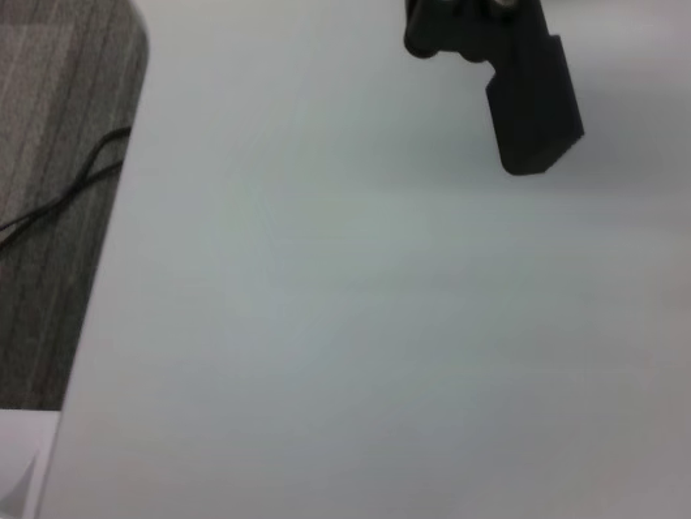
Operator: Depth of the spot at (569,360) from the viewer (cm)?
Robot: About 22.5 centimetres
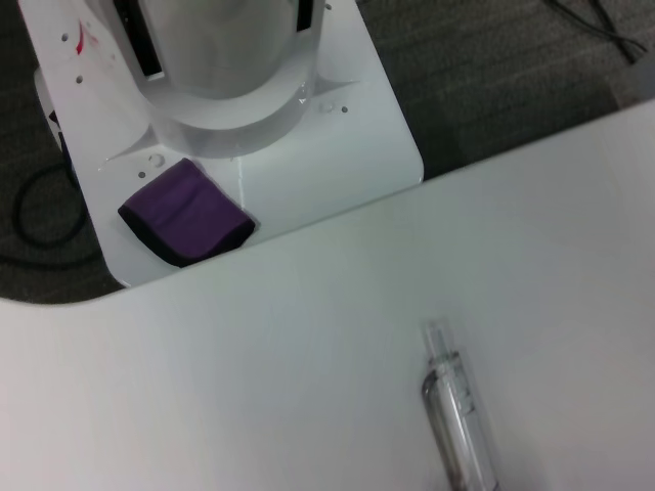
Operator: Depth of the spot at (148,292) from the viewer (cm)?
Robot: About 21.2 centimetres
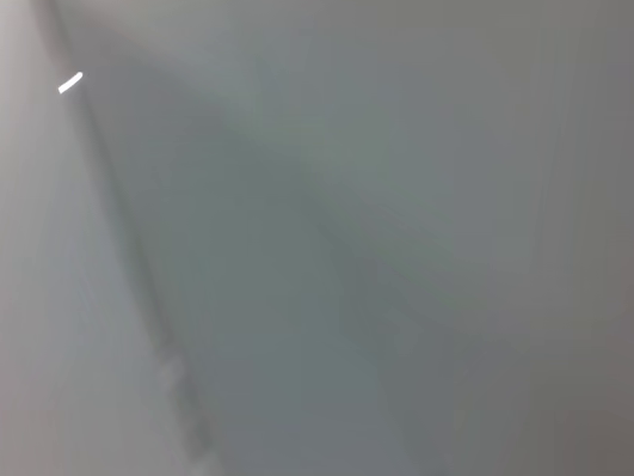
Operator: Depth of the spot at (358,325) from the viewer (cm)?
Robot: About 65.2 centimetres
